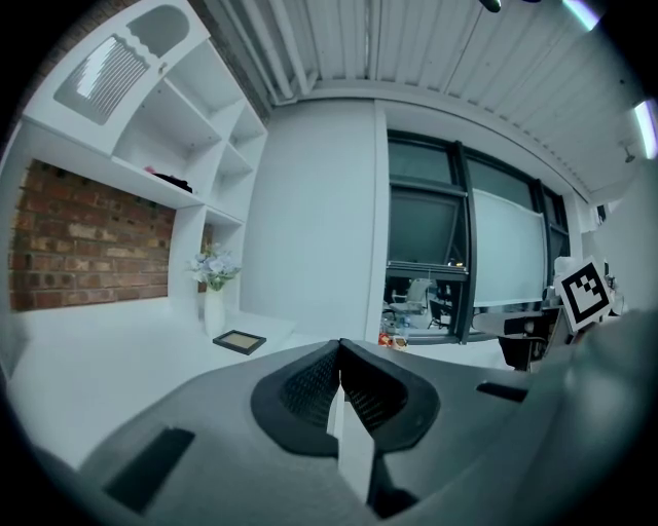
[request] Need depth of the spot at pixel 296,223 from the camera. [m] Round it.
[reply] Around 1.1 meters.
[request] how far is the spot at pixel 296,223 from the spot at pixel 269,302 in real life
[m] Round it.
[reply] Around 0.6 meters.
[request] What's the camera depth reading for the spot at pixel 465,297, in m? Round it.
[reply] Around 1.2 meters.
